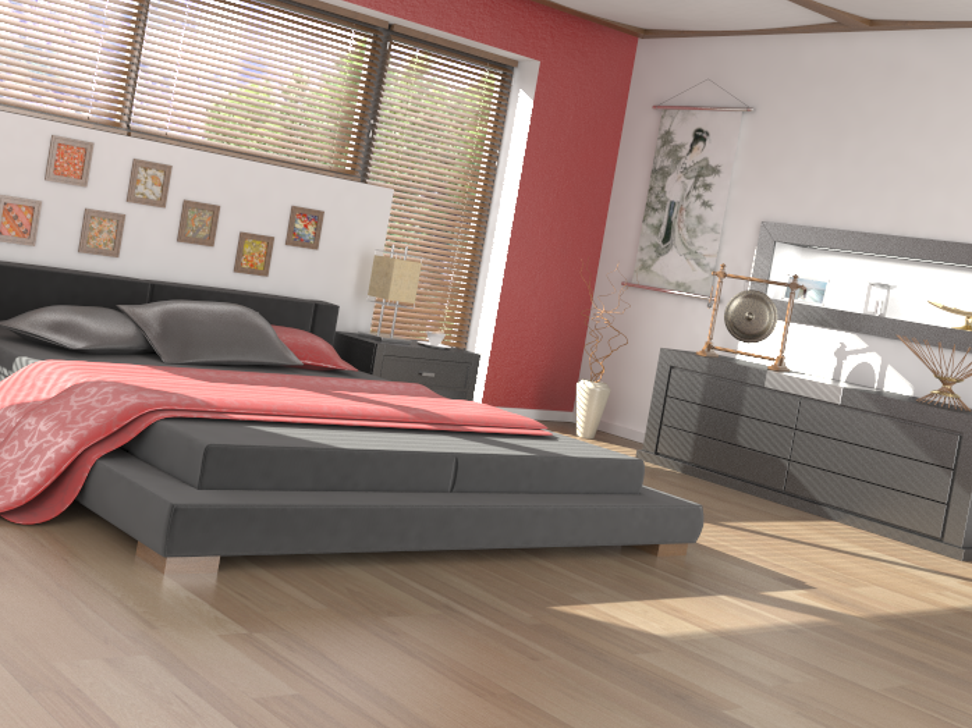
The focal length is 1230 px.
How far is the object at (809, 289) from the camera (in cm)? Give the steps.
Opposite edges: (797, 279), (827, 284)
True size ~ 16.4 cm
Size in pixels = sqrt((827 - 797)**2 + (284 - 279)**2) = 30 px
Distance from the camera = focal length * true size / size in pixels = 1230 * 16.4 / 30 = 672.4 cm
